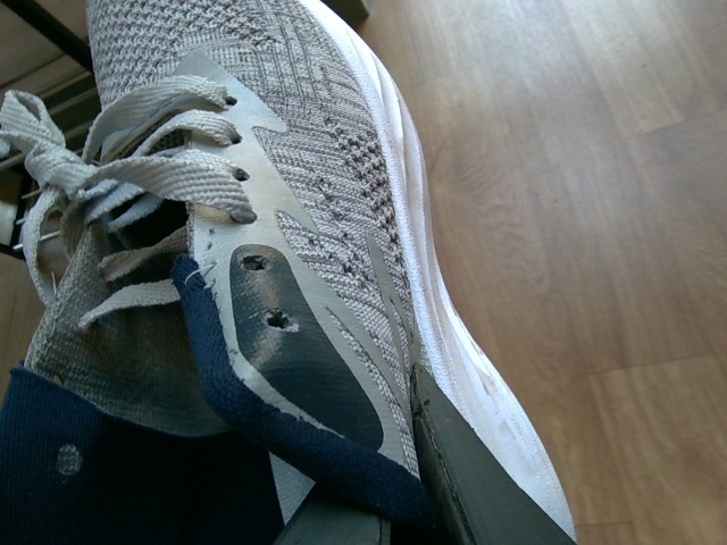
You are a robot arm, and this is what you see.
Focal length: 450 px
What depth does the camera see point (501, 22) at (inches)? Estimated at 25.8 in.
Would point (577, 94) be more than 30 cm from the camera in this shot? Yes
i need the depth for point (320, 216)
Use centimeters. About 9.0 cm from the camera.
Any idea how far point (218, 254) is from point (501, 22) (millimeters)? That's roughly 726 mm.
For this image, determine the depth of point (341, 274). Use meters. The camera is 0.081 m from point (341, 274).
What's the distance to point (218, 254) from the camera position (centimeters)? Looks like 7.2 cm.
